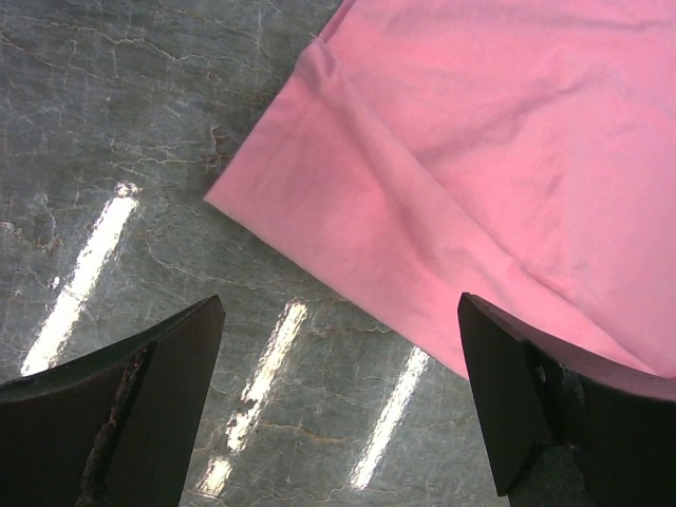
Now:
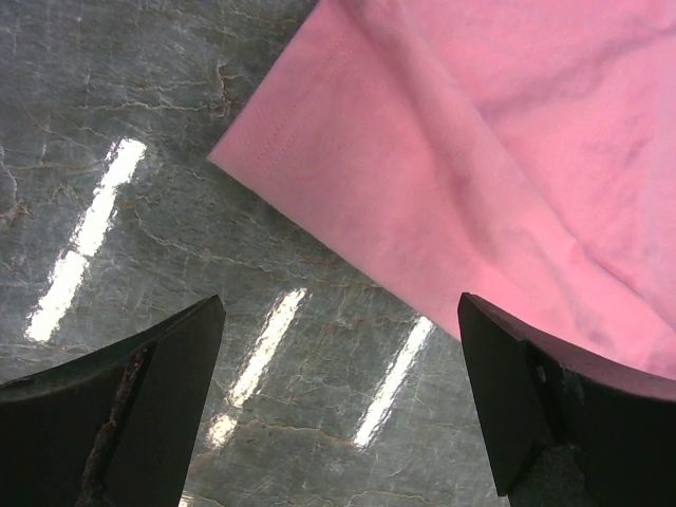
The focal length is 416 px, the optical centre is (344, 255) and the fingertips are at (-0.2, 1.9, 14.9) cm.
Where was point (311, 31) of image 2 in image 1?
[282, 100]
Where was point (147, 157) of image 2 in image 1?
[156, 199]
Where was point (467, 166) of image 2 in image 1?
[409, 199]
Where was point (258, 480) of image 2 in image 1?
[247, 473]
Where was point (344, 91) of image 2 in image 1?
[310, 145]
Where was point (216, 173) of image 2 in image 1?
[210, 210]
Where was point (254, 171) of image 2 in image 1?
[240, 208]
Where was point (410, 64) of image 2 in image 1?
[358, 124]
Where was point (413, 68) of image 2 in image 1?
[360, 127]
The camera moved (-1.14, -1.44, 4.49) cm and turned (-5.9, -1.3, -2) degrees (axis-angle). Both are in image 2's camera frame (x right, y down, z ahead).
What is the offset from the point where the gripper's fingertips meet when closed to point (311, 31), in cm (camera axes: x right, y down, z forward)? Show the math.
Same point in image 1: (282, 100)
Lens distortion: small, but there's too little parallax to triangulate reliably
Estimated depth ≈ 16.7 cm
Right of the camera = (x − centre x) × depth ÷ focal length = (311 − 344) × 16.7 ÷ 416 = -1.3 cm
Down from the camera = (y − centre y) × depth ÷ focal length = (31 − 255) × 16.7 ÷ 416 = -9.0 cm
Offset = (right, down, depth) − fingertips = (-1.3, -9.0, 16.7) − (-0.2, 1.9, 14.9) = (-1.1, -10.9, 1.8) cm
Between the fingers? no
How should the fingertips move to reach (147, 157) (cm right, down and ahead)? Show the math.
Same point in image 1: (156, 199)
Lens distortion: small
With the camera's turn undone = (156, 199) rotated by (5.9, 1.3, 2) degrees = (166, 149)
Disparity in x = 166 − 147 = 19 px
Pixels from centre = 166 − 344 = -178 px
Depth = (focal length × move right − pixels from centre × move ahead) ÷ disparity = (416 × (-1.14) − (-178) × 4.49) ÷ 19 = (-474.24 − (-799.22)) ÷ 19 = 324.98 ÷ 19 = 17.1 cm
Right of the camera = (x − centre x) × depth ÷ focal length = (147 − 344) × 17.1 ÷ 416 = -8.1 cm
Down from the camera = (y − centre y) × depth ÷ focal length = (157 − 255) × 17.1 ÷ 416 = -4.0 cm
Offset = (right, down, depth) − fingertips = (-8.1, -4.0, 17.1) − (-0.2, 1.9, 14.9) = (-7.9, -5.9, 2.2) cm
Between the fingers? no
